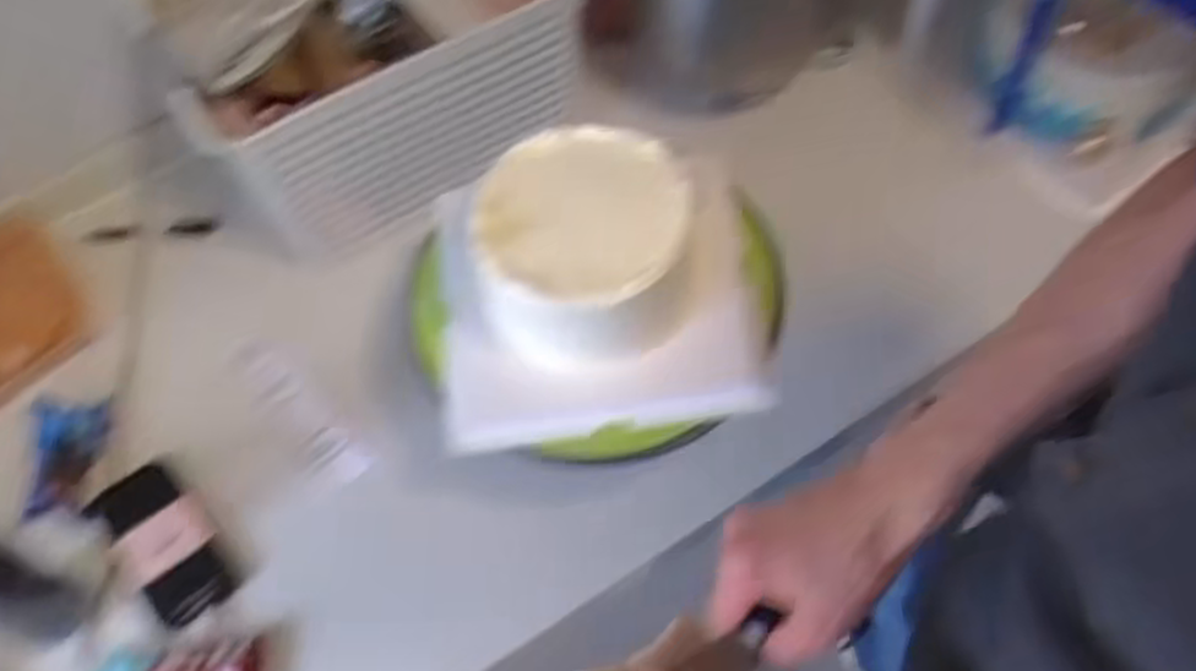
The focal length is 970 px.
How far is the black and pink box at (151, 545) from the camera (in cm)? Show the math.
Endpoints: (121, 479), (207, 611)
Actual size ≈ 13.2 cm
Size in the image = √((207 − 121)² + (611 − 479)²) = 158 px
Depth = focal length × actual size ÷ size in the image = 970 × 13.2 ÷ 158 = 81.0 cm
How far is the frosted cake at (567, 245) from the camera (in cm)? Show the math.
Endpoints: (581, 125), (581, 368)
Actual size ≈ 17.8 cm
Size in the image = 368 − 125 = 243 px
Depth = focal length × actual size ÷ size in the image = 970 × 17.8 ÷ 243 = 71.1 cm
